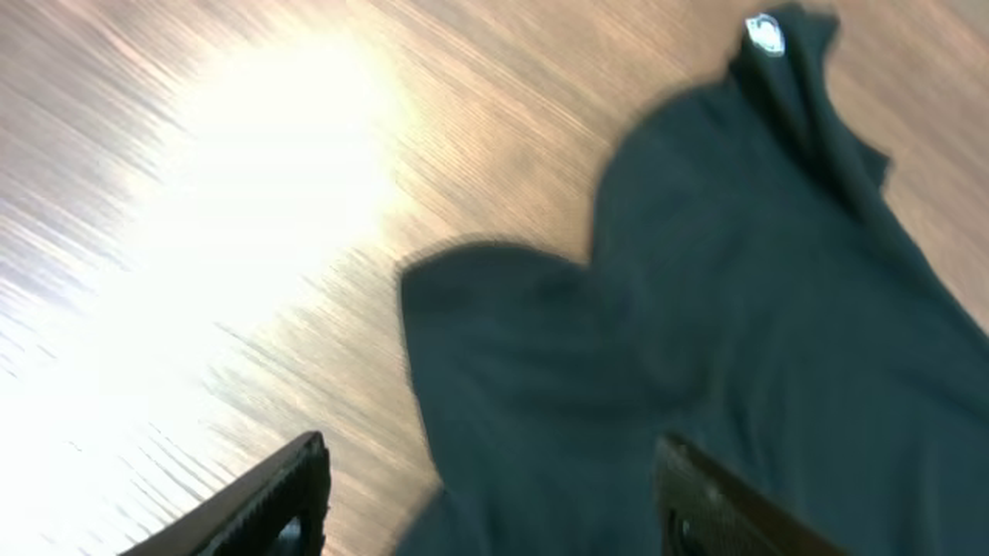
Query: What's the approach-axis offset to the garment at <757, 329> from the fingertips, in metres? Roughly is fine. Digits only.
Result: 0.18
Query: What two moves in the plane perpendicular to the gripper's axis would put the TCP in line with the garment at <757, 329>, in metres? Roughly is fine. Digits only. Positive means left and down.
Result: -0.15, 0.08
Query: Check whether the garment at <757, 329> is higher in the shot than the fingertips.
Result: yes
